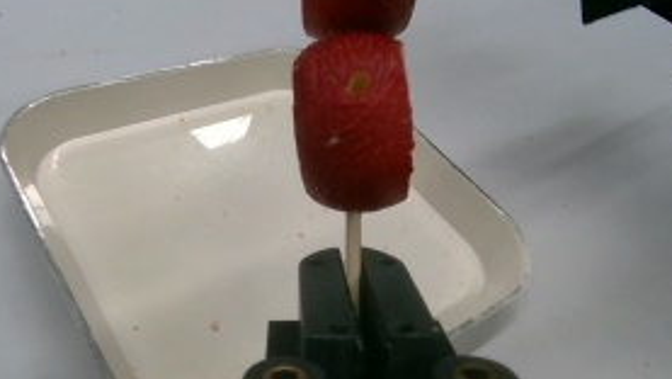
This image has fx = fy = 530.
- Jaw opening for the red cored fruit slice at (352, 110)?
A. 0.7 inches
B. 1.7 inches
C. 1.1 inches
- A
- which of the red cored fruit slice at (352, 110) and the white tray at (149, 159) does the camera see from farther away
A. the white tray
B. the red cored fruit slice
- A
- What is the longest measurement of the red cored fruit slice at (352, 110)?
A. 1.0 inches
B. 1.8 inches
- A
